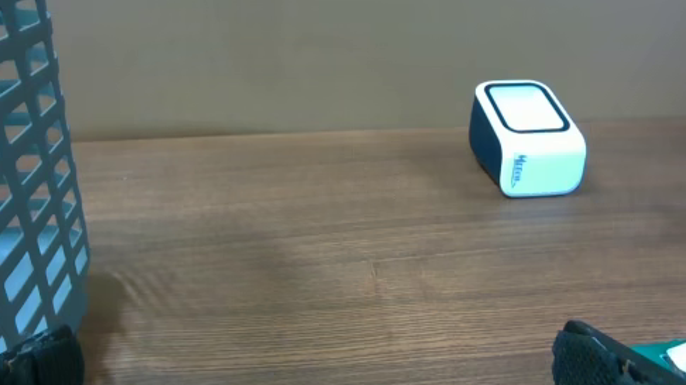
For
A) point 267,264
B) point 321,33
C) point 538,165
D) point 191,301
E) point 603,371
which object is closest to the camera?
point 603,371

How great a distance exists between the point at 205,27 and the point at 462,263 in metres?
0.405

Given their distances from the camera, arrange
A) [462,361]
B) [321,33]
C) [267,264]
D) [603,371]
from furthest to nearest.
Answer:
[321,33], [267,264], [462,361], [603,371]

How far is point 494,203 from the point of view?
46.8 centimetres

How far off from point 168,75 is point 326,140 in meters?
0.219

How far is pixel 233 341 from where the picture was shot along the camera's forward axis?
0.311 meters

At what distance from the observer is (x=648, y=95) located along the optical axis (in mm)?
659

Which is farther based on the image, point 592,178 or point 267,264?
point 592,178

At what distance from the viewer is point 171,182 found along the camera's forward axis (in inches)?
19.64

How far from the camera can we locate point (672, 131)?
0.633 meters

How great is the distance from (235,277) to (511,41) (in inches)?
18.28

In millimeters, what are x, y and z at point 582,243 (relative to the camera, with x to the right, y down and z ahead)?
(211, 45, 414)

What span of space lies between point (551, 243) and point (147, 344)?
34.0 centimetres

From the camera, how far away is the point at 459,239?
1.369 feet

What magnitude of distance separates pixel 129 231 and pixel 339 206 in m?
0.202

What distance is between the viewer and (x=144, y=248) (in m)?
0.398

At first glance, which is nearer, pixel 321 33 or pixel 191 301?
pixel 191 301

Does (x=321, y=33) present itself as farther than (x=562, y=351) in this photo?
Yes

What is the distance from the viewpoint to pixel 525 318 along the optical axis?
0.335 meters

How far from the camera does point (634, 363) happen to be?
7.7 centimetres

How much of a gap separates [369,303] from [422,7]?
38.8 centimetres

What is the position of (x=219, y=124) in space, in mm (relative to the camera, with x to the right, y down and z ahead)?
(-168, -92, 614)

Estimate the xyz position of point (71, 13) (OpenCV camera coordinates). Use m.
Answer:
(-0.323, -0.213, 0.523)
